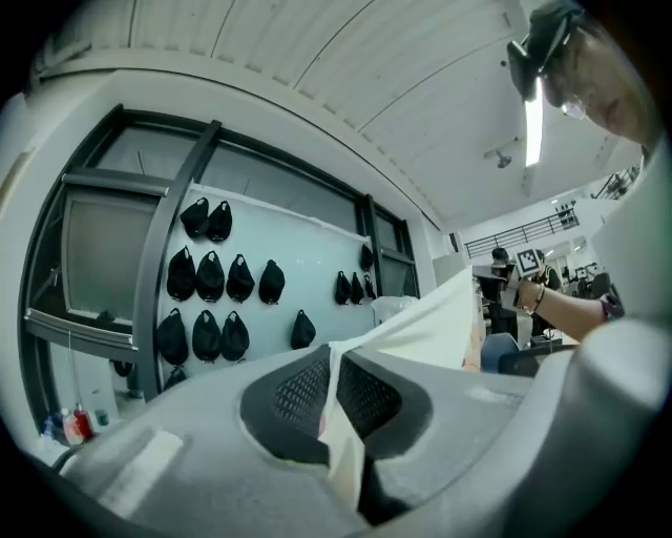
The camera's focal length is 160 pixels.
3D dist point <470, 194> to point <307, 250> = 2.897 m.
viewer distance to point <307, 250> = 1.179 m.
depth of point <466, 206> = 2.351 m.
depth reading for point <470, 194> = 2.046 m.
